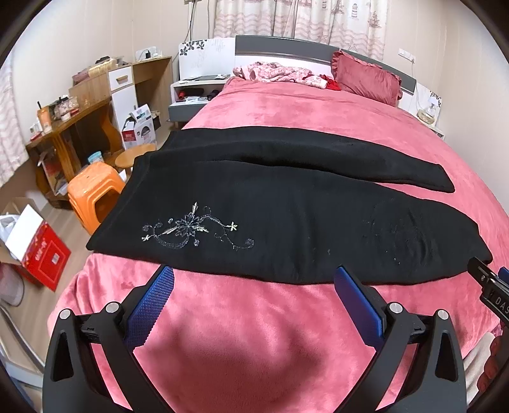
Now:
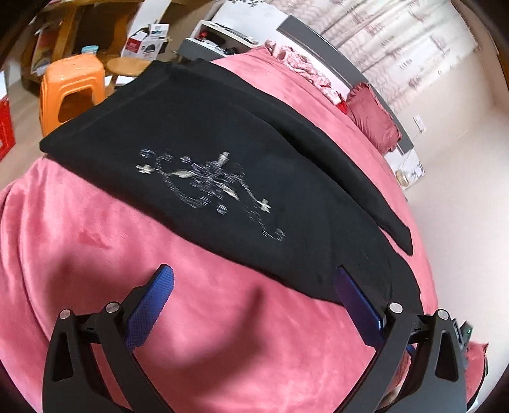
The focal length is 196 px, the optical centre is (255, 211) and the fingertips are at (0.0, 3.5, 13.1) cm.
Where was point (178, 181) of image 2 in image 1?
[166, 237]
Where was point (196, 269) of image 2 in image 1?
[188, 286]
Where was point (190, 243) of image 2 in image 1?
[182, 270]
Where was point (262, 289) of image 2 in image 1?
[241, 288]
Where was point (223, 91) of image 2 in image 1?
[187, 155]
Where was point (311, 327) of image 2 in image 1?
[300, 311]
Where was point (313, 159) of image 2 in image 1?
[284, 164]
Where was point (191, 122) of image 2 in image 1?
[170, 193]
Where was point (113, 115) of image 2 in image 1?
[124, 211]
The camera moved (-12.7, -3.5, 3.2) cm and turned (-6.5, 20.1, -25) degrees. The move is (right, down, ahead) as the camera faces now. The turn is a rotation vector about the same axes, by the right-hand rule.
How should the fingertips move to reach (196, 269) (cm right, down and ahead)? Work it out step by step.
In image 1: (188, 286)
Lens distortion: too large to triangulate
Depth ≈ 14.6 cm
Right of the camera ≈ -4.6 cm
Down from the camera ≈ 4.6 cm
From the fingertips = (right, down, depth) - fingertips = (-4.6, 4.6, 14.6) - (0.0, 3.5, 13.1) = (-4.6, 1.1, 1.5) cm
Would the fingertips close on that exact spot? maybe
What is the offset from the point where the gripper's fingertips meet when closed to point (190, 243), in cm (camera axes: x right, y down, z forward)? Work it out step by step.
In image 1: (182, 270)
Lens distortion: small
Corrected for the turn = (182, 270) rotated by (6.5, -20.1, 25) degrees = (73, 197)
Shift in x = 73 - 190 = -117 px
Pixels from centre = 73 - 255 = -182 px
Depth = (focal length × move right - pixels from centre × move ahead) / shift = (196 × (-12.7) - (-182) × 3.2) / (-117) = (-2489.2 - (-582.4)) / (-117) = -1906.8 / (-117) = 16.3 cm
Right of the camera ≈ -5.6 cm
Down from the camera ≈ 2.7 cm
From the fingertips = (right, down, depth) - fingertips = (-5.6, 2.7, 16.3) - (0.0, 3.5, 13.1) = (-5.6, -0.8, 3.2) cm
Would the fingertips close on that exact spot? no
